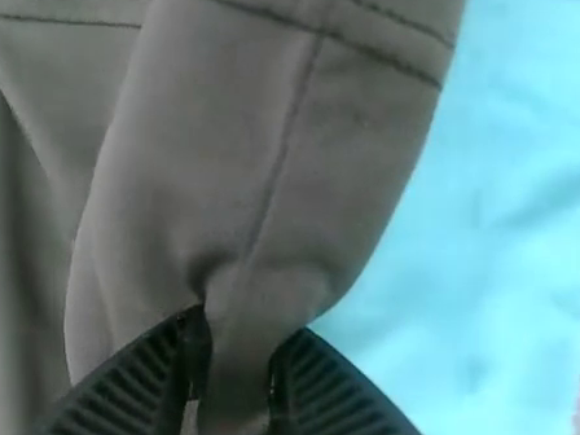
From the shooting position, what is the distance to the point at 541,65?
7.84 inches

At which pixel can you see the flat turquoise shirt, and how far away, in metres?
(505, 216), 0.204 metres

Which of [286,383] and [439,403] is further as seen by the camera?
[439,403]

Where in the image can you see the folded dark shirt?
(234, 113)

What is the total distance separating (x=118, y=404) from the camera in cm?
9.6

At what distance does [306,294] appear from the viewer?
120 mm

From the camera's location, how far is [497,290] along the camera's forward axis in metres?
0.21

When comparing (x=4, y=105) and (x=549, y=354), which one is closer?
(x=4, y=105)

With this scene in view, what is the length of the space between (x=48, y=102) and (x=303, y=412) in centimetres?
12.5

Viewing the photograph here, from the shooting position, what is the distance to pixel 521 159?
202 mm

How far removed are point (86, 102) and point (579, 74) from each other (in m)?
0.16

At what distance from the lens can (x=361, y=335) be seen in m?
0.20

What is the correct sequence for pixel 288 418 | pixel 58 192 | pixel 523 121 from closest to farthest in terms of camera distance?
1. pixel 288 418
2. pixel 58 192
3. pixel 523 121

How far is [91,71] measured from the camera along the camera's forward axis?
17.1cm

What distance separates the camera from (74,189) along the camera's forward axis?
176 millimetres

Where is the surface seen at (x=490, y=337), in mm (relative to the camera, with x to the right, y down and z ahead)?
(70, 42, 208)

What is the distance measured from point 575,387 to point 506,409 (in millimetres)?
26

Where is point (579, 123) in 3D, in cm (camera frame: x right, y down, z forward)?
(9.8, -3.2, 20.2)

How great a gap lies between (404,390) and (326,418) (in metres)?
0.12
